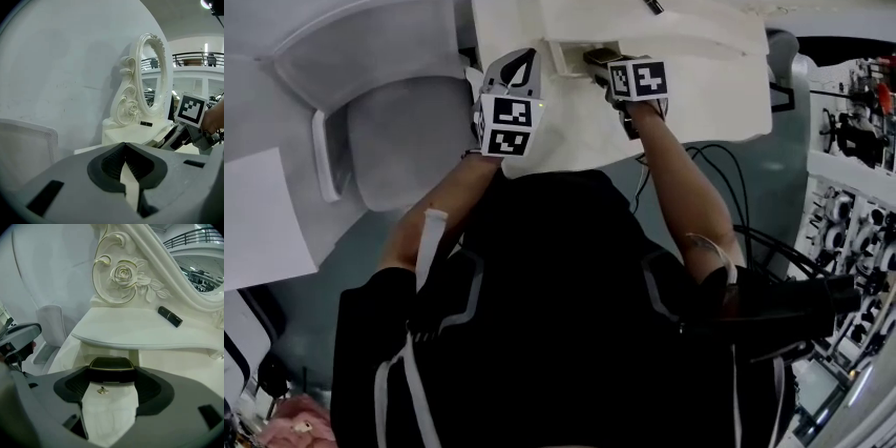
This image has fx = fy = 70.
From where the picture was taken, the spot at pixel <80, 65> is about 9.2 in away.
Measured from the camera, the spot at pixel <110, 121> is 10.7 in away.
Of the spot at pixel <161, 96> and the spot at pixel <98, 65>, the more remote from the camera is the spot at pixel <161, 96>.
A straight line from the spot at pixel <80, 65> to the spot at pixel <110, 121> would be 10.3 in long.
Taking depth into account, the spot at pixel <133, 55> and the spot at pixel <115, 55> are 4.0 in apart.
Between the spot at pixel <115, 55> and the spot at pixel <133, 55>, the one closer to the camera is the spot at pixel <133, 55>.
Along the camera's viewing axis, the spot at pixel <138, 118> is 14.2 in out.
